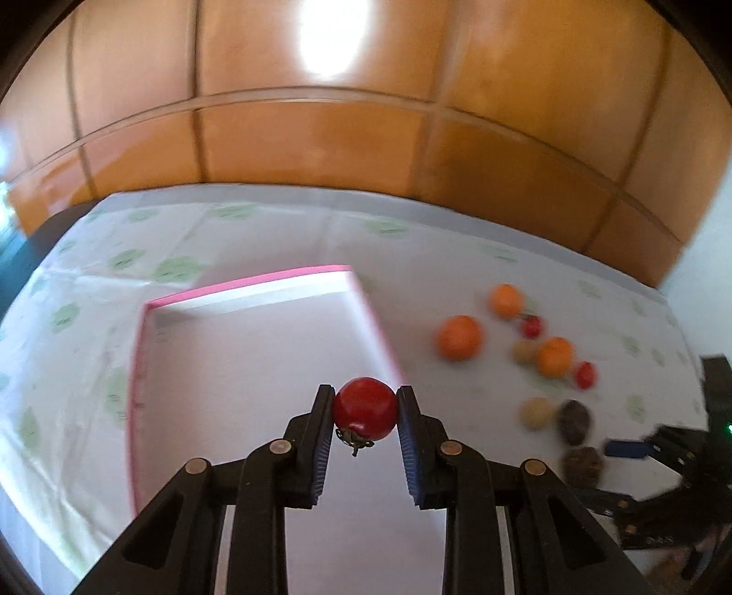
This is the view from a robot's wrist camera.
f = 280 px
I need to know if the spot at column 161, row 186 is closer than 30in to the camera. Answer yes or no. yes
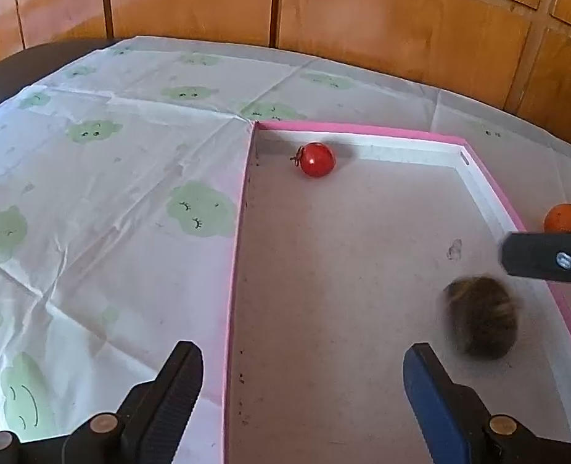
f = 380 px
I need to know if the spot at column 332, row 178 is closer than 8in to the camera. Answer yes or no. no
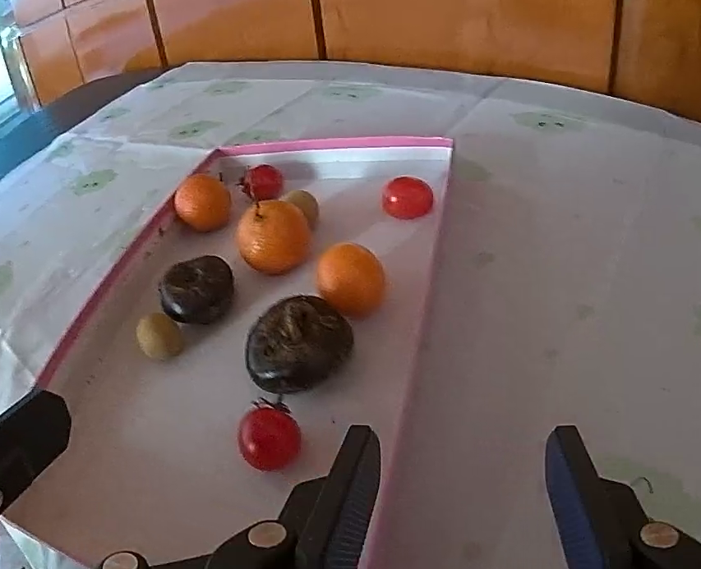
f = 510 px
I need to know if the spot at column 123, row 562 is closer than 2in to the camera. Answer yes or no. no
